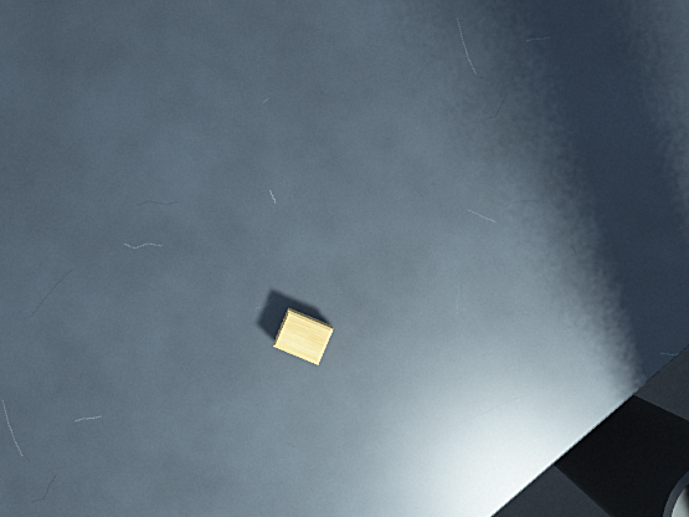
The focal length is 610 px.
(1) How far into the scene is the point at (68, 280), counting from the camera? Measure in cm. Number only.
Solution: 35.7
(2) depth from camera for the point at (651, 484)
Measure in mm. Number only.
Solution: 382
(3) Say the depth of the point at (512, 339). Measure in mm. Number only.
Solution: 373
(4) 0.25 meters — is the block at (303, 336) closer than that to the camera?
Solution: nope
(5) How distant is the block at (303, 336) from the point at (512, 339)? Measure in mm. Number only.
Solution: 127
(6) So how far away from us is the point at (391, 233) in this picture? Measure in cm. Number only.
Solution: 36.7
